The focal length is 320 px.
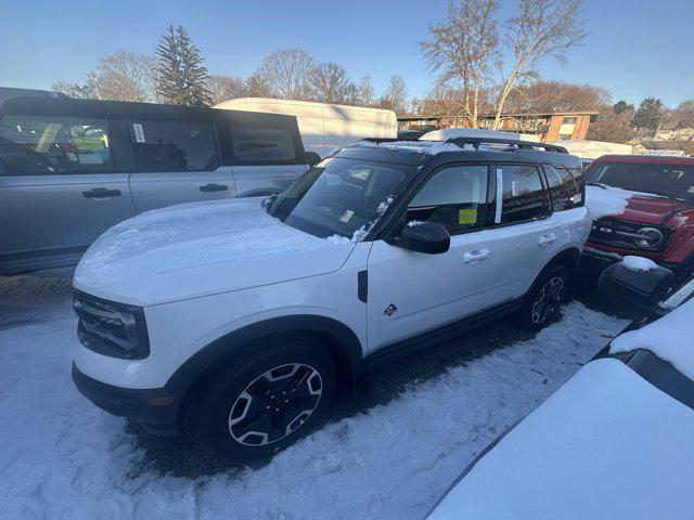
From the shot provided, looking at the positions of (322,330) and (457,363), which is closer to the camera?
(322,330)

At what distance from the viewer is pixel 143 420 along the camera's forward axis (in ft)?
5.30

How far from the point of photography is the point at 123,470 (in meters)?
1.95

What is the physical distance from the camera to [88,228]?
3.81 m

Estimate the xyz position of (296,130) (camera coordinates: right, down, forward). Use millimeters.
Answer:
(-825, -2120, 5172)

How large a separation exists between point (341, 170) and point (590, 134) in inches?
2099

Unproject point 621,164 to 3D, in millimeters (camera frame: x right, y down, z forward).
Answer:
(4950, -1728, 5691)

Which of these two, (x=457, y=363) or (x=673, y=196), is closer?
(x=457, y=363)

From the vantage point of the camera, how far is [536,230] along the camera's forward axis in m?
2.89

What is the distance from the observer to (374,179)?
2367mm

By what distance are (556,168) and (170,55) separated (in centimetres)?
4323

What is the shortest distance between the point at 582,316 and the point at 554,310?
631 millimetres

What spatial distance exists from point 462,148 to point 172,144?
149 inches

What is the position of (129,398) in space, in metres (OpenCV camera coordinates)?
(-1.08, 0.68, 1.57)

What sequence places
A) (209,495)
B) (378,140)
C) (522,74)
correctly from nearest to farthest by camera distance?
(209,495)
(378,140)
(522,74)

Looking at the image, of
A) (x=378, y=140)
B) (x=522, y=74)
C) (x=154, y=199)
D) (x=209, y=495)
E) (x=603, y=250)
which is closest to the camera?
(x=209, y=495)

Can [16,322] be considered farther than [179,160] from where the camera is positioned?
No

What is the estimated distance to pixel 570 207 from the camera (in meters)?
3.38

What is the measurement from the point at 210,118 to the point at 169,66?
39.8 metres

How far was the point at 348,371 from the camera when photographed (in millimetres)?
2186

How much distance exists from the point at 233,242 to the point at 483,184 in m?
1.95

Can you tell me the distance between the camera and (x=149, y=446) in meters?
2.11

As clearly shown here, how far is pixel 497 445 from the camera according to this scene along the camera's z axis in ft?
3.56
